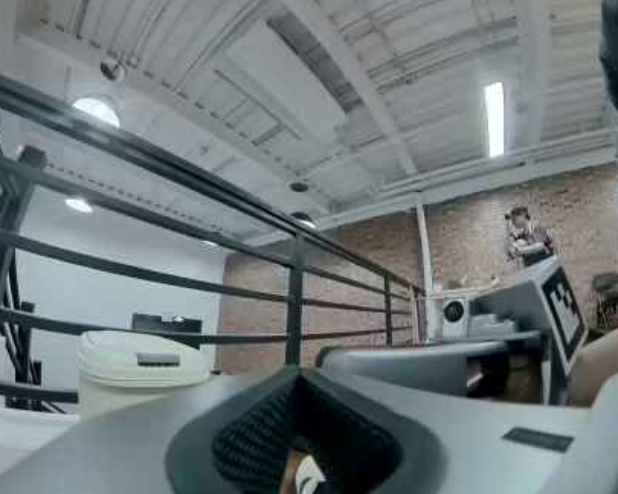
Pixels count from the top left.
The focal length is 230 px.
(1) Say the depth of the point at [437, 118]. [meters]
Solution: 3.12
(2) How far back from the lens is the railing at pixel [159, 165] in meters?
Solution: 0.75
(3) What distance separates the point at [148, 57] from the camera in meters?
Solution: 2.12
